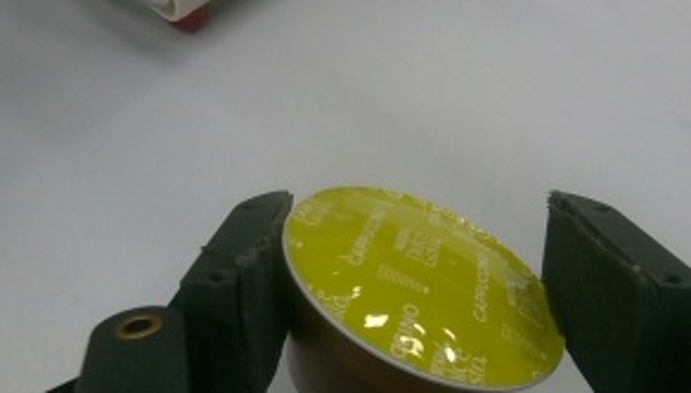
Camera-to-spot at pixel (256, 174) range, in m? 0.170
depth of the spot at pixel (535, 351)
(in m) 0.082
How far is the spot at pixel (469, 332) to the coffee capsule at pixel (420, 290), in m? 0.010
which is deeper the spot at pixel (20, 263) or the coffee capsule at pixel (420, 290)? spot at pixel (20, 263)
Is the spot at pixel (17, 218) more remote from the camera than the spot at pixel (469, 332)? yes
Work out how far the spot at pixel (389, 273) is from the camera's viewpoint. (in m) 0.085
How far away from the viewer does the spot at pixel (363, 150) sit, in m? 0.177
